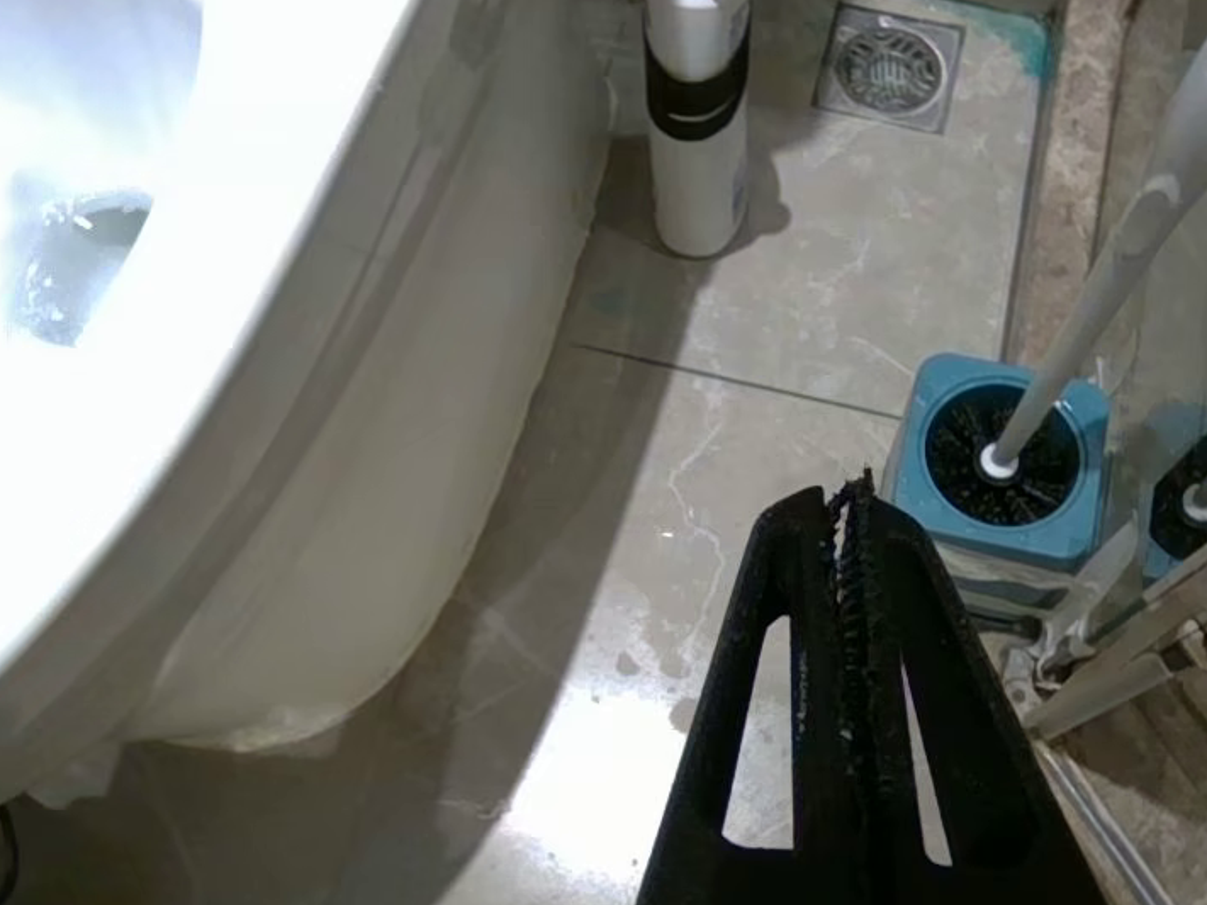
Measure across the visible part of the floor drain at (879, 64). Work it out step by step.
Real size ~ 9.7 cm
Opposite edges: (827, 53), (953, 81)
Apparent size = sqrt((953 - 827)**2 + (81 - 53)**2) = 129 px
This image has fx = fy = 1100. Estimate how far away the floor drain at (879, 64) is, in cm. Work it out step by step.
Distance from the camera = focal length * real size / apparent size = 1100 * 9.7 / 129 = 82.7 cm
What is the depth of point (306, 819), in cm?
65.4
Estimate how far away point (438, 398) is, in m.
0.580
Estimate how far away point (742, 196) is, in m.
0.740
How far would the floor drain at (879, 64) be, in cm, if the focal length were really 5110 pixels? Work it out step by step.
Distance from the camera = focal length * real size / apparent size = 5110 * 9.7 / 129 = 384.2 cm
